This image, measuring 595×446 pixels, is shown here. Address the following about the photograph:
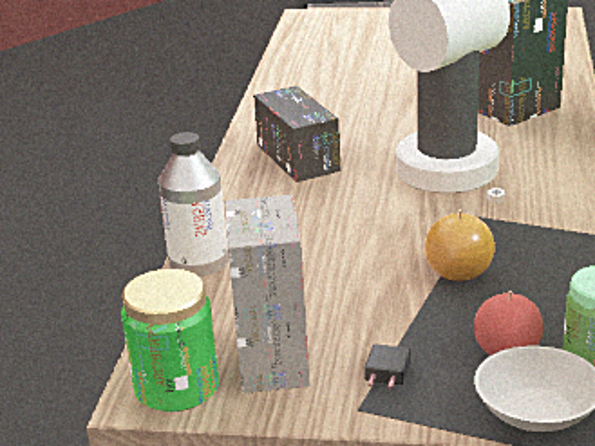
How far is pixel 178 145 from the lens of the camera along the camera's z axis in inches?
47.38

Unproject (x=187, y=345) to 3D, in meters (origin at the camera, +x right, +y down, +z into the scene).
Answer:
(-0.097, 0.109, 1.012)

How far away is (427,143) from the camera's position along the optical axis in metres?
1.404

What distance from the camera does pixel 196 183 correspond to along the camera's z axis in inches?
47.63

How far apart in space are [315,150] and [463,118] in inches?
7.44

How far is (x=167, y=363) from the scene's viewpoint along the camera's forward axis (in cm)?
101.5

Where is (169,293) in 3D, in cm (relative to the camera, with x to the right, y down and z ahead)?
(-11.4, 6.3, 101.8)

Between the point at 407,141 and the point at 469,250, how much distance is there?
30.6cm

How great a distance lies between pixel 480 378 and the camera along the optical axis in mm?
1017

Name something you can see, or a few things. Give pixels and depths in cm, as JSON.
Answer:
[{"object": "box", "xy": [268, 293], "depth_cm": 101.7}]

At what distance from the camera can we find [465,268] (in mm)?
1184

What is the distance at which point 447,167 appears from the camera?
1383mm

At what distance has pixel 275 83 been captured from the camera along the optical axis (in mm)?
1741
